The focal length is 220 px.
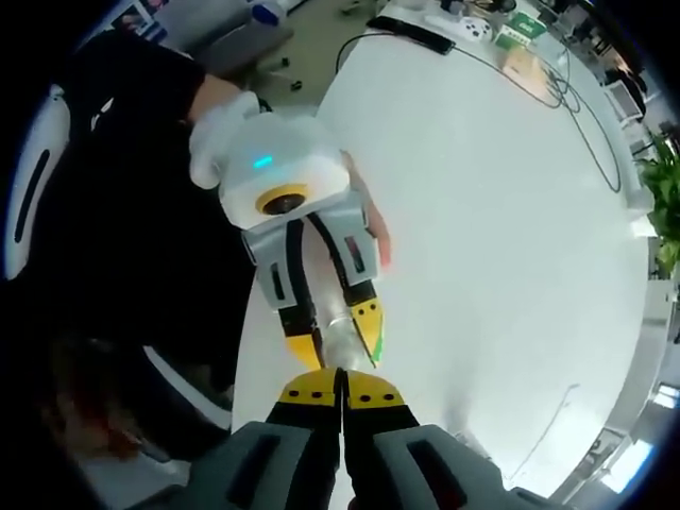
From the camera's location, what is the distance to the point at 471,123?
23.6cm

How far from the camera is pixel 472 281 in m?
0.229

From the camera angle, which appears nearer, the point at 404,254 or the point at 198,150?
the point at 198,150

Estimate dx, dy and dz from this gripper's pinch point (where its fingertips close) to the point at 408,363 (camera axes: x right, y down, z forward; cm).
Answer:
(5.2, 5.6, 9.7)

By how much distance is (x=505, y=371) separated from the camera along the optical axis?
0.739 feet

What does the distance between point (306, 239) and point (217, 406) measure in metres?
0.310

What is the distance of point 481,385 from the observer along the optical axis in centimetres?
22.4

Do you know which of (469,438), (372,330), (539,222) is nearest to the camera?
(372,330)

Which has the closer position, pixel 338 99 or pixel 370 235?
pixel 370 235

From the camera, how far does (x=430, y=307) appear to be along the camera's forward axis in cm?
22.7

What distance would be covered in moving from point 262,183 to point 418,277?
183 mm

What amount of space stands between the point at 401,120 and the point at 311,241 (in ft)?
0.605

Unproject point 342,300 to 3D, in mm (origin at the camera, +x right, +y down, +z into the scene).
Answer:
(-8, 38, 226)

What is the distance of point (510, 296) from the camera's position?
229 millimetres

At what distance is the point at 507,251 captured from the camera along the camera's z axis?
0.231m

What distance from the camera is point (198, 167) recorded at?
8.8cm

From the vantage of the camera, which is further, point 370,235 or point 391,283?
point 391,283

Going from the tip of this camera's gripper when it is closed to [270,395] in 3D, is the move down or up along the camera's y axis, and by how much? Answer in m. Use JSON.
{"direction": "down", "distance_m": 0.101}

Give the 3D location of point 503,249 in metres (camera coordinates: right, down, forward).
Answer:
(0.187, -0.017, 0.231)

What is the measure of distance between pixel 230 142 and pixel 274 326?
186 mm

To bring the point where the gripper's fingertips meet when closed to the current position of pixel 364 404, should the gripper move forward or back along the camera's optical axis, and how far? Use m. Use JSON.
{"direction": "back", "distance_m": 0.052}

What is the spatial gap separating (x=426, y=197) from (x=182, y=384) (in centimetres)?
46.7

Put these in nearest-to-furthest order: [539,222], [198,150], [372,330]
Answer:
1. [198,150]
2. [372,330]
3. [539,222]

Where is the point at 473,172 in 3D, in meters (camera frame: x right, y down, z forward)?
(0.152, -0.111, 0.233)

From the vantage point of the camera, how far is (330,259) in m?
0.227

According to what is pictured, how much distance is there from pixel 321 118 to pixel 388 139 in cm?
8.5

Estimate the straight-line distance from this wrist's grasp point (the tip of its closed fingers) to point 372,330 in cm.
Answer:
2.7
